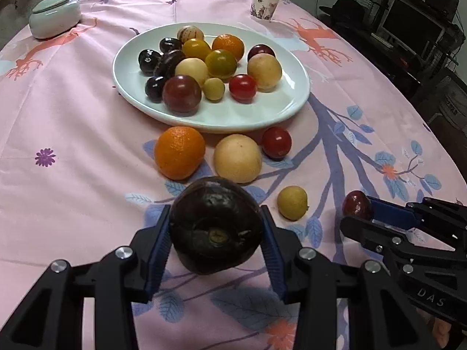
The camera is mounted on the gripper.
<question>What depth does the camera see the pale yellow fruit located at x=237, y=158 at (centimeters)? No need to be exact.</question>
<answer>It's 19 cm away.</answer>
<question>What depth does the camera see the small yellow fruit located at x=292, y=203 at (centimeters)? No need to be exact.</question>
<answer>It's 17 cm away.</answer>
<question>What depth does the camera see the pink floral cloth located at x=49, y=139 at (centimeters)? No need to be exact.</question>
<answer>It's 20 cm away.</answer>
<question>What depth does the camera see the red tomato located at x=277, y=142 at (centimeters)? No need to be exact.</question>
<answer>It's 21 cm away.</answer>
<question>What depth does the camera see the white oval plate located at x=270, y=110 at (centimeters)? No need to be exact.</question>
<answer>It's 26 cm away.</answer>
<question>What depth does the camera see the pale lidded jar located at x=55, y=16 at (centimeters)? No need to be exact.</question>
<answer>It's 34 cm away.</answer>
